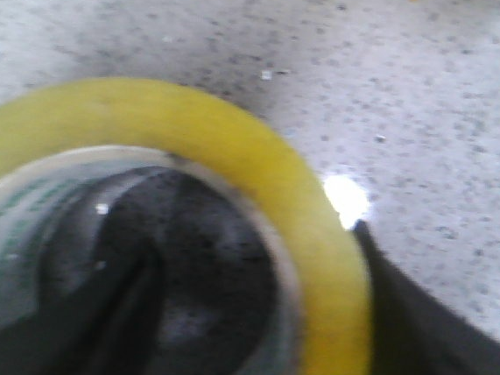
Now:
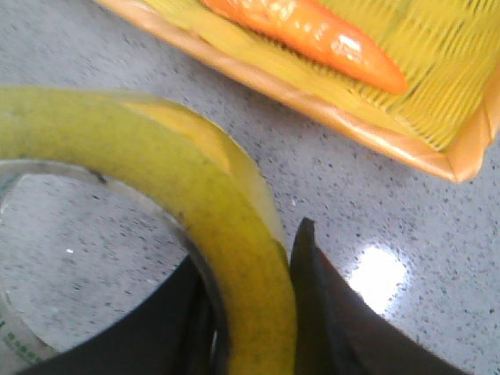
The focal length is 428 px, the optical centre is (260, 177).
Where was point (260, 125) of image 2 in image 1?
out of view
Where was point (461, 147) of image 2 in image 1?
out of view
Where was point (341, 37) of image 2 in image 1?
out of view
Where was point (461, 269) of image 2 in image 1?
out of view
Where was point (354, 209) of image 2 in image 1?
[377, 92]
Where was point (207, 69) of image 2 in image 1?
out of view
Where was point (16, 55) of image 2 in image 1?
out of view
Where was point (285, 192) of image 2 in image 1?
[252, 53]
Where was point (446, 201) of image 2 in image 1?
out of view
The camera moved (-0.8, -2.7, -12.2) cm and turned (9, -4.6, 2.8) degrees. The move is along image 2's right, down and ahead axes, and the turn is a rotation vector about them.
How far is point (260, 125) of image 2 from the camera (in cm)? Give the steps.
Same point in image 1: out of view, so can't triangulate
Estimated depth: about 27.6 cm
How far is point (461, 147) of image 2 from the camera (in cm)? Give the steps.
Same point in image 1: out of view, so can't triangulate
Estimated depth: about 19.5 cm
